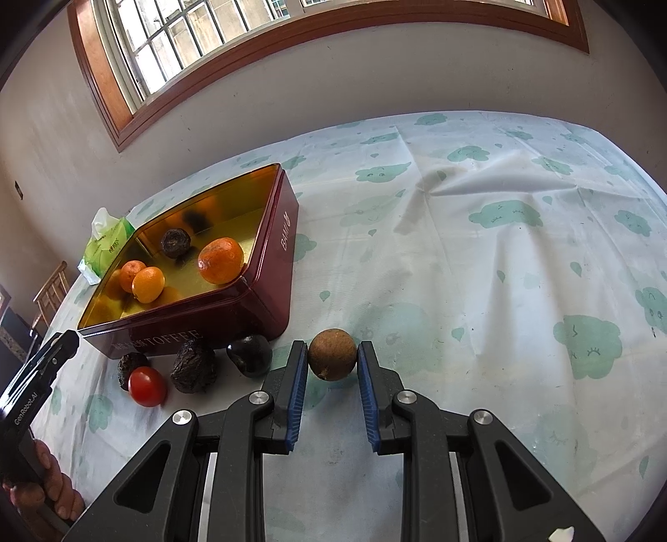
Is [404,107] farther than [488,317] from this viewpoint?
Yes

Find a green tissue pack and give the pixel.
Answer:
(106,246)

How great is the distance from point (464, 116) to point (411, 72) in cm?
17.9

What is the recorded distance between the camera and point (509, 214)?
0.551 feet

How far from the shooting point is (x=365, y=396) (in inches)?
3.49

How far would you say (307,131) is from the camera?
1.882 feet

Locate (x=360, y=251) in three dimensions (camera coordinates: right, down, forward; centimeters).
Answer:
(2.1, -2.5, 19.2)

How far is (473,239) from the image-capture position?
166 mm

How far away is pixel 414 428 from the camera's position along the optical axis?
0.064m

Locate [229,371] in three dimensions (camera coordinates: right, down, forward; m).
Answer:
(-0.068, 0.057, 0.151)

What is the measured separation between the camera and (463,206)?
0.195 metres

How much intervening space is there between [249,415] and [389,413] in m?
0.044

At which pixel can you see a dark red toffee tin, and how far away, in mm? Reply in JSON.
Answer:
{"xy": [275, 267], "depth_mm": 164}

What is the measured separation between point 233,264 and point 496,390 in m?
0.200

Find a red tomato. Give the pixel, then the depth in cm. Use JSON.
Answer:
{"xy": [146, 386], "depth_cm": 13.3}

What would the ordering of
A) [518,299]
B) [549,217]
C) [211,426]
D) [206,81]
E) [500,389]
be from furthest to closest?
[206,81]
[549,217]
[518,299]
[500,389]
[211,426]

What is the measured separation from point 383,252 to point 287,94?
0.566 m

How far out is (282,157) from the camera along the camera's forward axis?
1.344 feet

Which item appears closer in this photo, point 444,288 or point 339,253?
point 444,288

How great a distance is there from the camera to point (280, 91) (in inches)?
19.42
